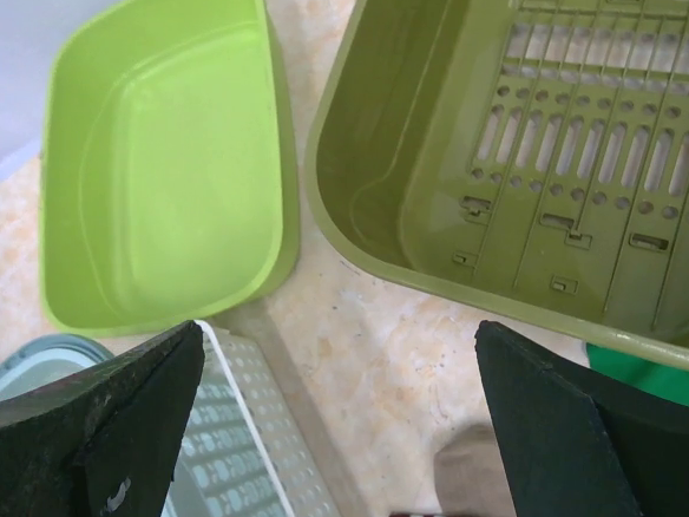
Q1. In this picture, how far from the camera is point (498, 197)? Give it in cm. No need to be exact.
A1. Approximately 37 cm.

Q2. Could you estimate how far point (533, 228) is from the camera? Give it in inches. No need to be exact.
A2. Approximately 14 in.

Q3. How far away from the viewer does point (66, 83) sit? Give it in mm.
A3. Approximately 526 mm.

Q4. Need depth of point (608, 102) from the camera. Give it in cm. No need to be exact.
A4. Approximately 36 cm.

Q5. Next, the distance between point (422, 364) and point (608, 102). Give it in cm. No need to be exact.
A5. Approximately 26 cm.

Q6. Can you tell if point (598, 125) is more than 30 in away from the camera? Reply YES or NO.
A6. NO.

